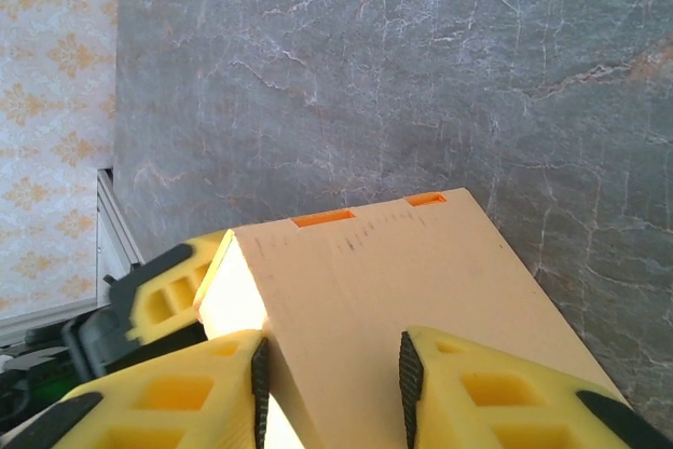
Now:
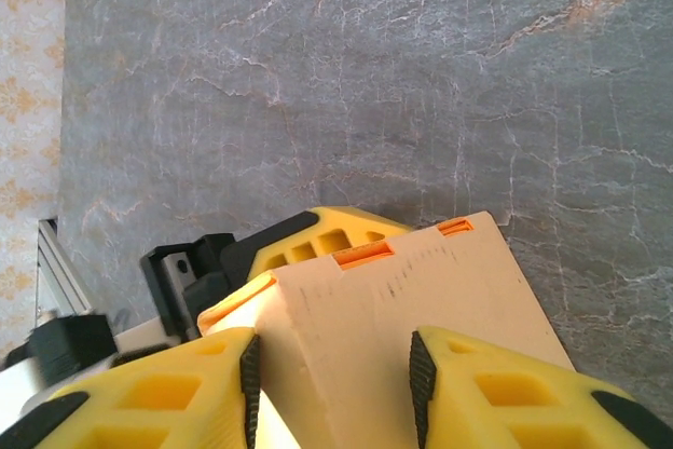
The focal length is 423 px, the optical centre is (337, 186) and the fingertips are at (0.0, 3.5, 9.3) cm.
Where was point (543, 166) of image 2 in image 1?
[578, 227]
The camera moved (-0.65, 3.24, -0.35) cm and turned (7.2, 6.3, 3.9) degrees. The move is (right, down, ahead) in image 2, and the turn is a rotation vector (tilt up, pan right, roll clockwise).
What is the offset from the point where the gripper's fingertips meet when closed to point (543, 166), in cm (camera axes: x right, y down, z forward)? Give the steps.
Same point in image 1: (578, 227)
Lens distortion: small
Corrected for the turn = (578, 227) rotated by (-7.2, -6.3, -3.9) degrees = (527, 263)
Parallax in y = 263 − 166 = 97 px
Pixels from centre = 263 − 186 = 77 px
Depth = (focal length × move down − pixels from centre × move ahead) / parallax = (423 × 3.24 − 77 × (-0.35)) / 97 = (1370.52 − (-26.95)) / 97 = 1397.47 / 97 = 14.4 cm
Right of the camera = (x − centre x) × depth / focal length = (543 − 337) × 14.4 / 423 = 7.0 cm
Down from the camera = (y − centre y) × depth / focal length = (166 − 186) × 14.4 / 423 = -0.7 cm
From the fingertips = (right, down, depth) − fingertips = (7.0, -0.7, 14.4) − (0.0, 3.5, 9.3) = (7.0, -4.2, 5.1) cm
If I closed now, would that point be between the fingertips? no
